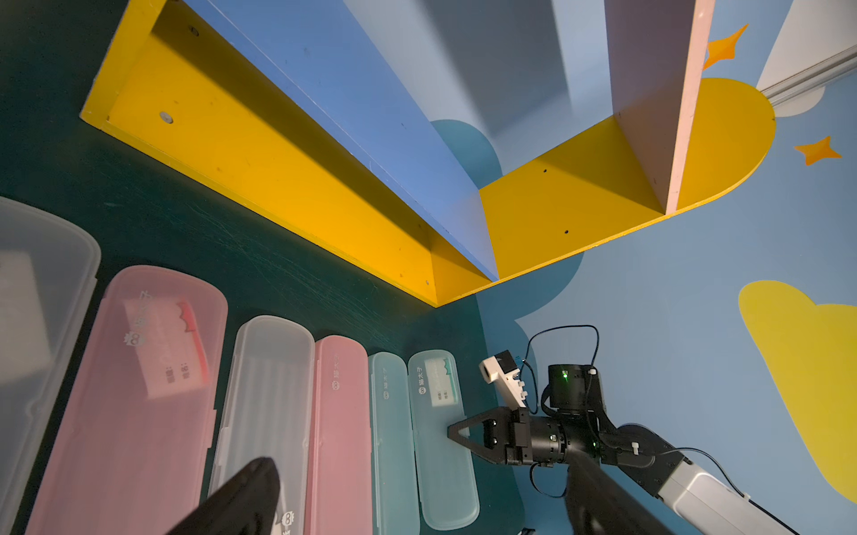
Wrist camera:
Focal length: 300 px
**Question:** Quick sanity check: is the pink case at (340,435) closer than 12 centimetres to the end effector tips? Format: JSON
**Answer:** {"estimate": false}

